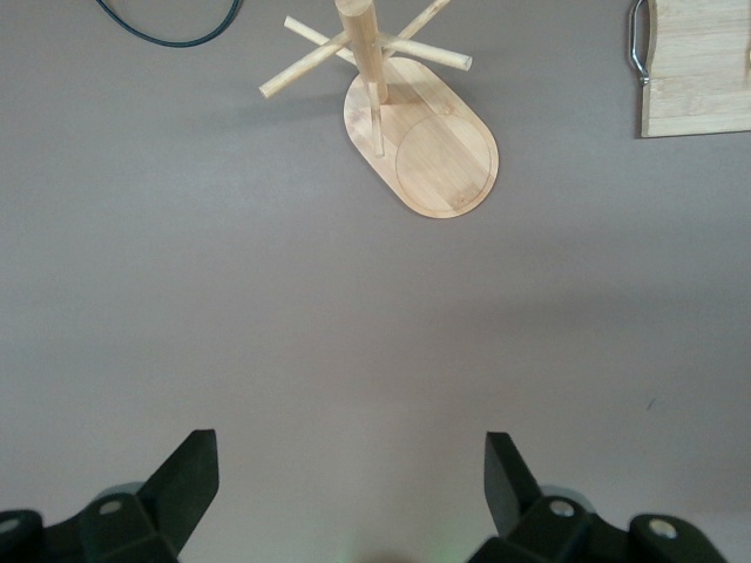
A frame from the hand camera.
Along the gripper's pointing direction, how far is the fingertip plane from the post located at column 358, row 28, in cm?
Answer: Around 16.5 centimeters to go.
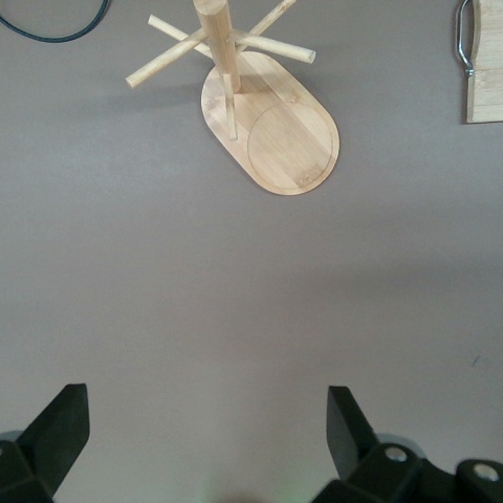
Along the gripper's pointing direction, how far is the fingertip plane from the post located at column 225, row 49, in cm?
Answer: Around 22.6 centimeters to go.
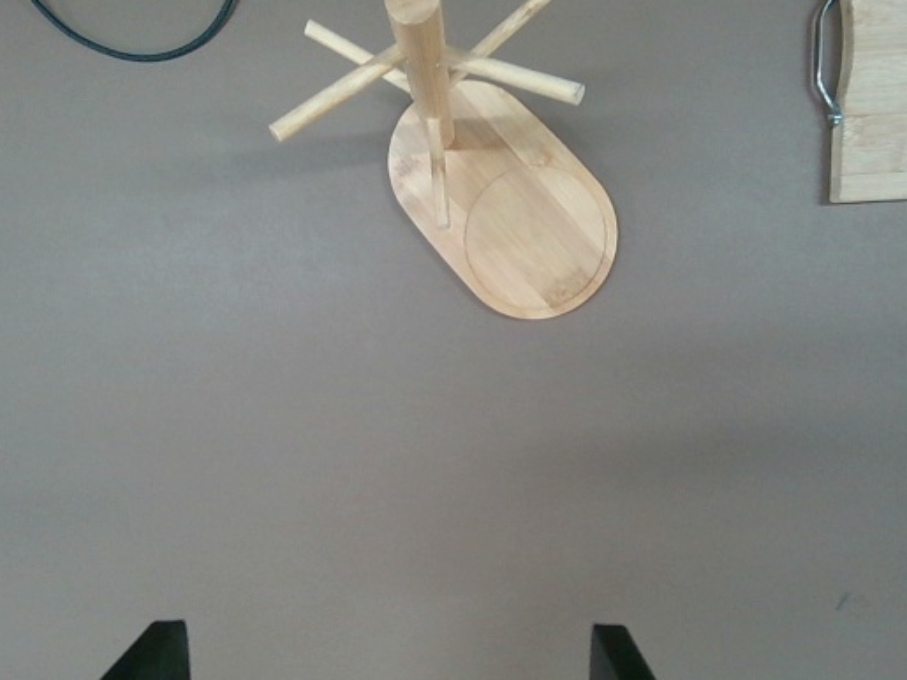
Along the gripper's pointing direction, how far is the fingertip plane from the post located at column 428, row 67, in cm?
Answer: Around 21.0 centimeters to go.
